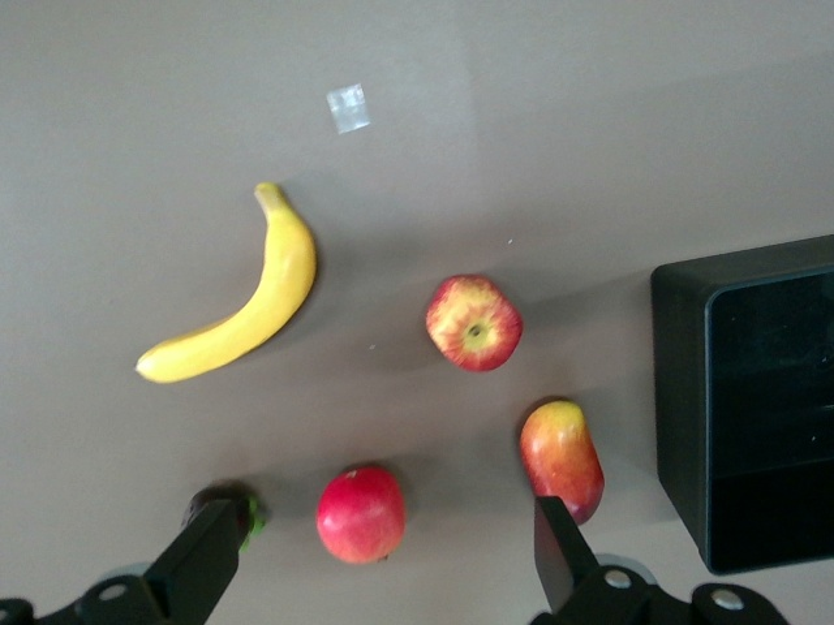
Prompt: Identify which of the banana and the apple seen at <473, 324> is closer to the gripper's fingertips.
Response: The apple.

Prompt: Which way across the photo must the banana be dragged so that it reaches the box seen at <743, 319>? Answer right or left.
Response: Right.

